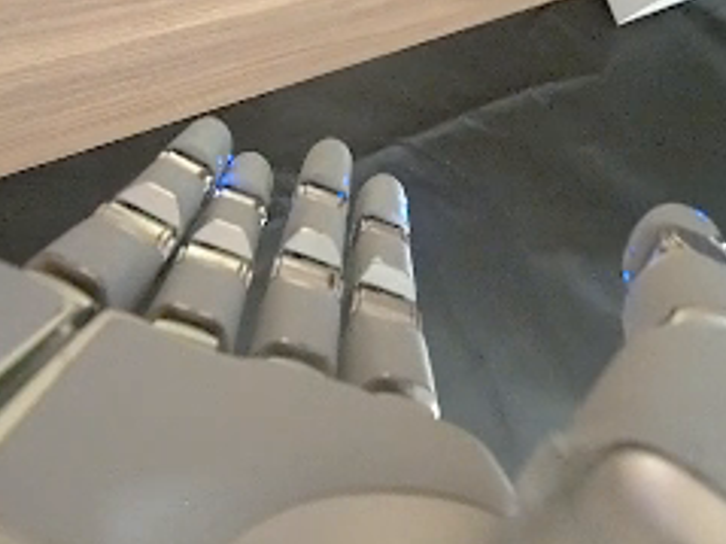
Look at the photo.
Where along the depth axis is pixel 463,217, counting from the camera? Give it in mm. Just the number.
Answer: 557
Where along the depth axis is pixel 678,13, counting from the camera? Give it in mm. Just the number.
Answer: 707
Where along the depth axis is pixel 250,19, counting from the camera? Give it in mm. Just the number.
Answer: 346
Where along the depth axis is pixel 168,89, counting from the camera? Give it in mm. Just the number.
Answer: 401
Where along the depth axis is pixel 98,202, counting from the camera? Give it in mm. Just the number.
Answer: 440
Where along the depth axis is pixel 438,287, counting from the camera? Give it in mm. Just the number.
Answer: 539
